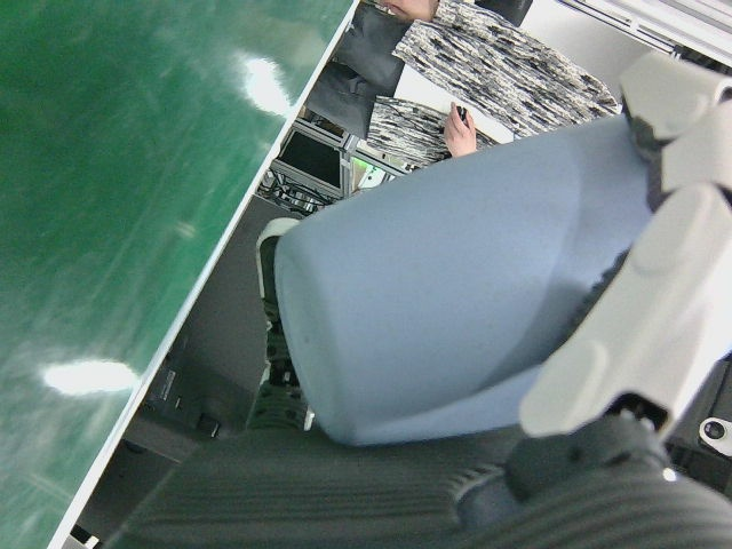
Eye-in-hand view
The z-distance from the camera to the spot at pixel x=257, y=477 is 10cm.
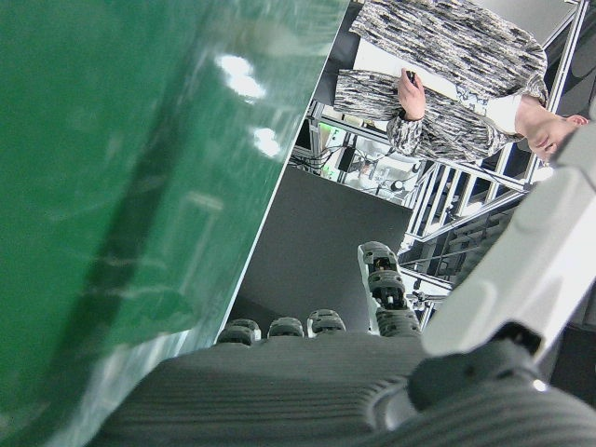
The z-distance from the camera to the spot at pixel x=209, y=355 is 11cm.
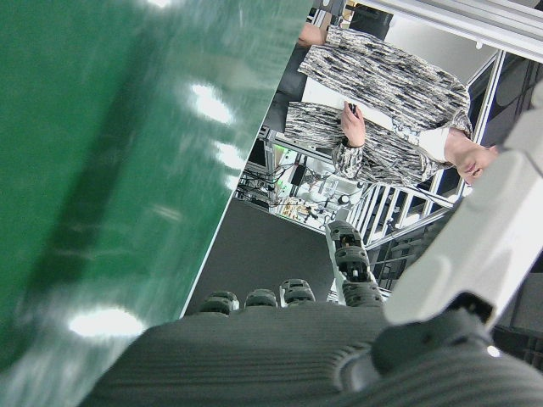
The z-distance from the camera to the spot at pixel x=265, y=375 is 8cm.
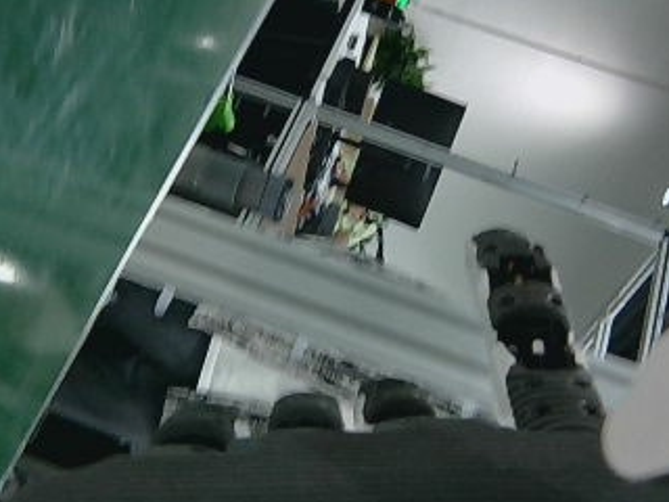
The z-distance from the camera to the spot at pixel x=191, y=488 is 11cm.
